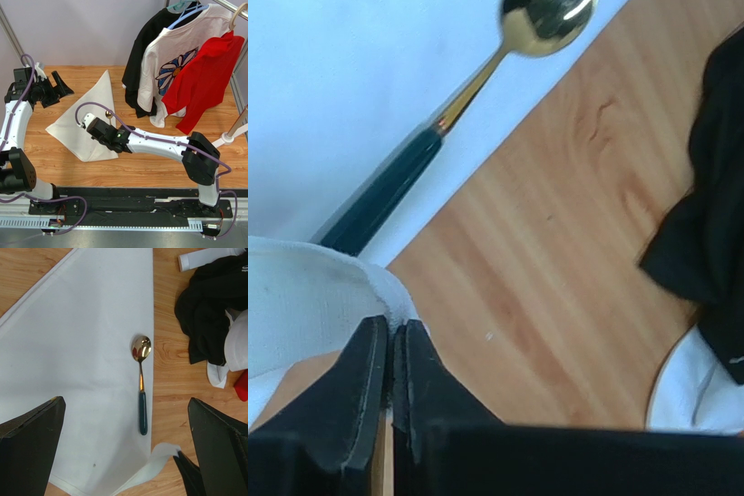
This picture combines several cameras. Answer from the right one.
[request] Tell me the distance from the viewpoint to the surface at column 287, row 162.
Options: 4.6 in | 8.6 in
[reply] 8.6 in
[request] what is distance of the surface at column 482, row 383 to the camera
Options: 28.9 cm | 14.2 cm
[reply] 28.9 cm
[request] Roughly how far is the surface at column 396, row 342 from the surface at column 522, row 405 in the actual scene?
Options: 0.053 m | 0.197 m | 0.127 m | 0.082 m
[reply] 0.197 m
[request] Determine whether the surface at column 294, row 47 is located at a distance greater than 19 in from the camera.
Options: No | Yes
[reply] No
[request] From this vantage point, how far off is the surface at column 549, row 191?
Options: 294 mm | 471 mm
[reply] 294 mm
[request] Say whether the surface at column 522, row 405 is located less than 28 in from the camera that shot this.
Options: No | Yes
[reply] Yes
